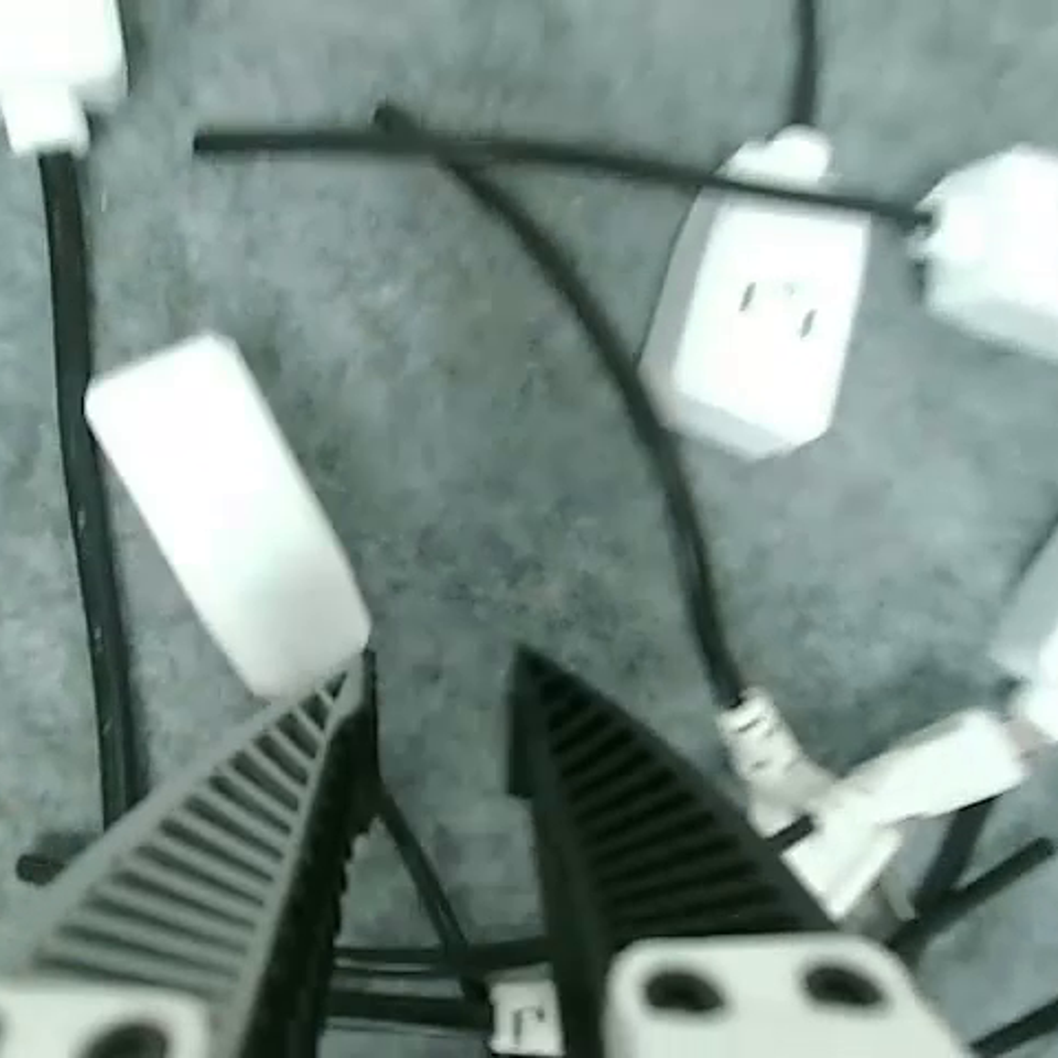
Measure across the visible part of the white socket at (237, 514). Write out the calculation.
True span ~ 2.3 cm
Edge pixels: (164, 555), (305, 478)
Span in the image = sqrt((305 - 164)**2 + (555 - 478)**2) = 161 px
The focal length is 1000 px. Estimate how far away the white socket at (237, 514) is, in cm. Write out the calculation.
Depth = focal length * true span / span in the image = 1000 * 2.3 / 161 = 14.3 cm
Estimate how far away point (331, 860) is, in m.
0.10
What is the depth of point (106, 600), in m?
0.15
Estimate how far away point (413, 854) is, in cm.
16.6
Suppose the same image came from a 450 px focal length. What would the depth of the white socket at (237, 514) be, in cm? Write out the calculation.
Depth = focal length * true span / span in the image = 450 * 2.3 / 161 = 6.4 cm
